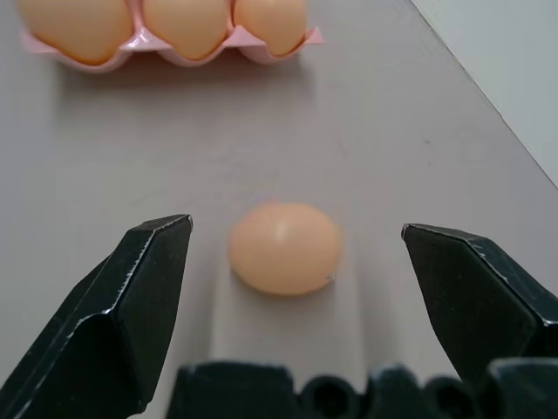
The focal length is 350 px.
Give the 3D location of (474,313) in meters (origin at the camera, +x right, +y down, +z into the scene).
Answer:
(0.041, 0.021, 0.069)

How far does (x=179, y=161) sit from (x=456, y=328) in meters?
0.129

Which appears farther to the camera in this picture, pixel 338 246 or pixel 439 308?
pixel 338 246

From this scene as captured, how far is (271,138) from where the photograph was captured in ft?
0.588

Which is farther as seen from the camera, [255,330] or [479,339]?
[255,330]

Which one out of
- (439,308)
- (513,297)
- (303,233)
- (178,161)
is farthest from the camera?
(178,161)

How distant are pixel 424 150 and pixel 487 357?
15.8cm

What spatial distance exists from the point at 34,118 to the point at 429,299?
0.568 feet

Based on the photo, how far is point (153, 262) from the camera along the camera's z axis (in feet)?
0.227

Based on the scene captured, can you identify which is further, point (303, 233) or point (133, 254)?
point (303, 233)

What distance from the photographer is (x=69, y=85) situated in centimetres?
16.4

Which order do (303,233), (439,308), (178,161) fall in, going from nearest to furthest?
(439,308) < (303,233) < (178,161)

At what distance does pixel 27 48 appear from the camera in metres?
0.136

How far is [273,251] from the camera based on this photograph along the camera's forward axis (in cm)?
12.5

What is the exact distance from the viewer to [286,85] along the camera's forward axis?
197mm

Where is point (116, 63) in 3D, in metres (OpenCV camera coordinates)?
(-0.071, -0.066, 0.154)

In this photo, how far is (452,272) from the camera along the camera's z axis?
0.077 m

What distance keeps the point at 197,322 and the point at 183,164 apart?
0.072 metres

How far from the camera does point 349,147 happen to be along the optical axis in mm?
189

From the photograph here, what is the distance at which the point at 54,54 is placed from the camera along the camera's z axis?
142 mm

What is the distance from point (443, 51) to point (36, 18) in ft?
0.851

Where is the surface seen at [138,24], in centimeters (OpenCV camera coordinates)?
(-6.2, -8.4, 15.5)

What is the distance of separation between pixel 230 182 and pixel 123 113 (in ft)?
0.203
